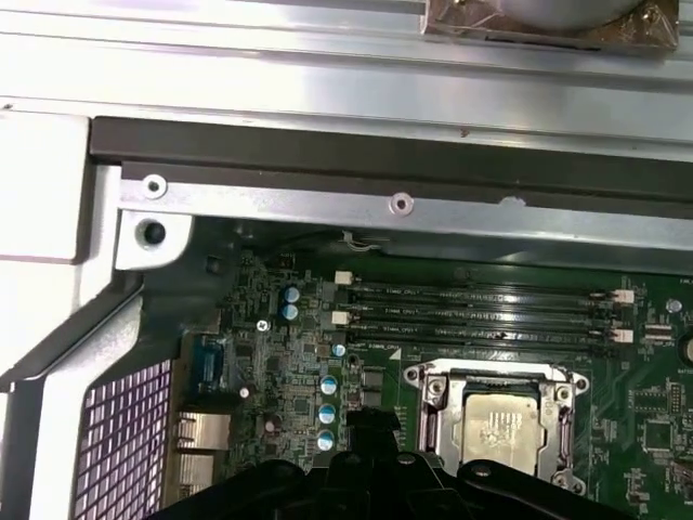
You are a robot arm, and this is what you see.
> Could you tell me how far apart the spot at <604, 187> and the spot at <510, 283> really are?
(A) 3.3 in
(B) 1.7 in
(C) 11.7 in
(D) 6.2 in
D
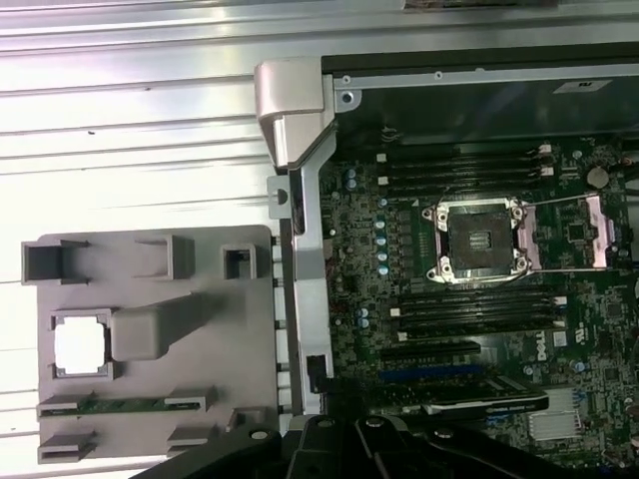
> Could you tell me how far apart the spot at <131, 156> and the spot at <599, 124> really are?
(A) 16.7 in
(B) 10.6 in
A
